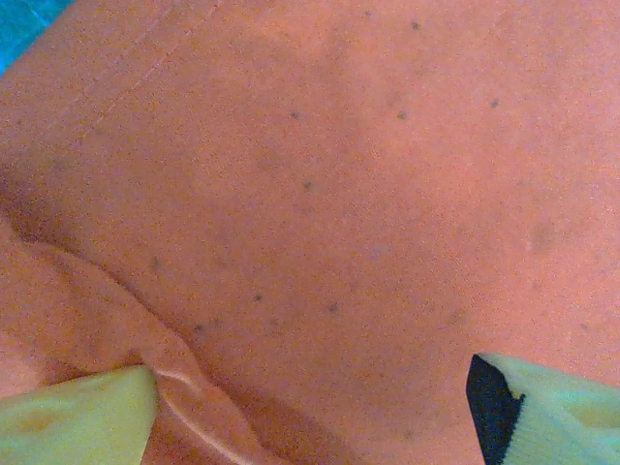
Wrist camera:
1. What's the z-distance of the point at (129, 232) from the camera?
A. 2in
B. 4in
B.
2. Find the real distance, not the image one, between the point at (54, 64) and the point at (268, 365).
A. 3in
B. 2in
A.
3. Give me the depth of the point at (268, 365).
A. 2in
B. 4in
B.
4. How far does the camera sit from the point at (51, 128)?
A. 7in
B. 1in
C. 2in
D. 3in
D.
